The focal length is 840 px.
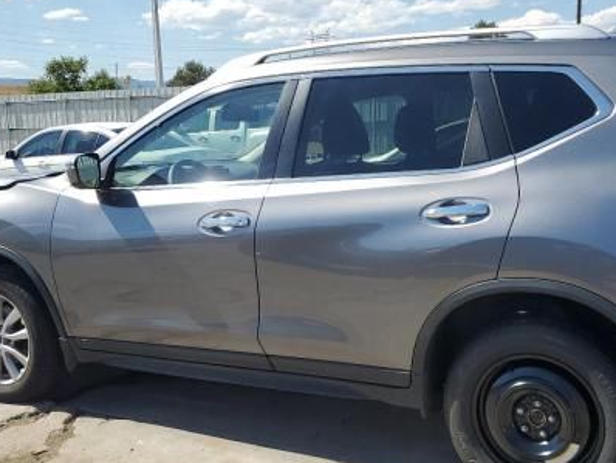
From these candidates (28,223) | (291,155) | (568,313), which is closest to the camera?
(568,313)

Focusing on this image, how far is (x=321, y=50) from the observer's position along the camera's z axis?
4.01 meters

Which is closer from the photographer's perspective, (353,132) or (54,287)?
(353,132)

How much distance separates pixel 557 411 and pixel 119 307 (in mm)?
2230

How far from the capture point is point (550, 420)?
3.24 metres

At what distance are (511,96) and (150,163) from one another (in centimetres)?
188

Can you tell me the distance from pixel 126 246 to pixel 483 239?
1846mm

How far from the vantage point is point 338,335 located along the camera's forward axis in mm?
3627

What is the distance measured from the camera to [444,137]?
345cm

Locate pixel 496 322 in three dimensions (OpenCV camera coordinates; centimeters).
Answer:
(76, 37, 333)

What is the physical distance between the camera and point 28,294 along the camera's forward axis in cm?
464

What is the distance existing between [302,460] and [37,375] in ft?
5.47

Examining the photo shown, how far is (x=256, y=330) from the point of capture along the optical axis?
3856 mm

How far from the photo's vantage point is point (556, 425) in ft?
10.6

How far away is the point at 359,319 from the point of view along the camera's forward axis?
355 centimetres

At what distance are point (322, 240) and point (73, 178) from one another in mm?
1530

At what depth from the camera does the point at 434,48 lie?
357 cm

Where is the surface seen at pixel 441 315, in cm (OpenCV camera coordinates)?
(54, 33, 332)

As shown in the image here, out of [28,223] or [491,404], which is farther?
[28,223]

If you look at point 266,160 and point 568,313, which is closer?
point 568,313

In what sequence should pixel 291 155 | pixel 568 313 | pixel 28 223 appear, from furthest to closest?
pixel 28 223 → pixel 291 155 → pixel 568 313

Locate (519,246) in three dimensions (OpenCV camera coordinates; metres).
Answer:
(0.80, 0.06, 3.12)

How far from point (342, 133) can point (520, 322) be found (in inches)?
45.8
